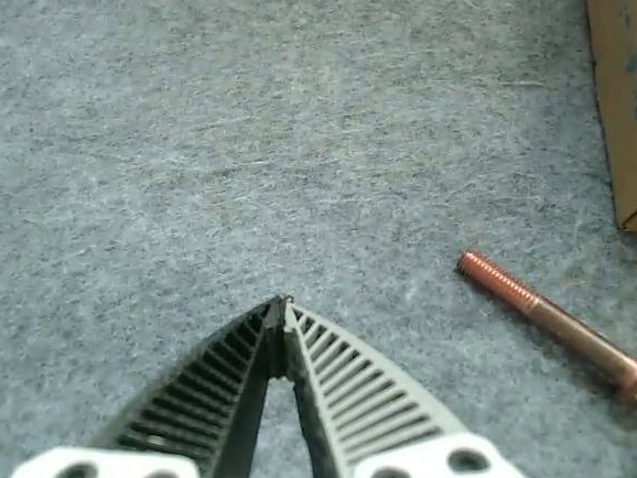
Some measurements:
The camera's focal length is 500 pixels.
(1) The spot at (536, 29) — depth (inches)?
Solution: 9.6in
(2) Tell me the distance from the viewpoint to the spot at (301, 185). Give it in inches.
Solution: 8.0in
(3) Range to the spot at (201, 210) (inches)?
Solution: 7.8in
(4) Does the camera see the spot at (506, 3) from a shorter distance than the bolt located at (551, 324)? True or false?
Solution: false
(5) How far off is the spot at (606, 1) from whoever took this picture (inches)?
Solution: 8.8in
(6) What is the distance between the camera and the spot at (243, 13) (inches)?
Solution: 9.8in
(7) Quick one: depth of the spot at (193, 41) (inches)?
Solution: 9.5in
